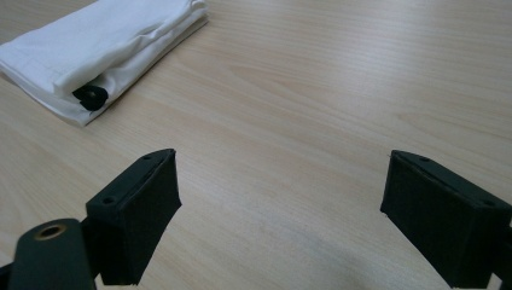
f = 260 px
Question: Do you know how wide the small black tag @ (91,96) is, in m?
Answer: 0.020 m

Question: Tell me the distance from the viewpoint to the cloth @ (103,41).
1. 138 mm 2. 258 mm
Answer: 2

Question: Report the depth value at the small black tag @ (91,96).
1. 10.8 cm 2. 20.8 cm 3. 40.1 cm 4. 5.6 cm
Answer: 2

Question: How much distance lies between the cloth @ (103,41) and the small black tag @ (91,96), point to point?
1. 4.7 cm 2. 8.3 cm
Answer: 2

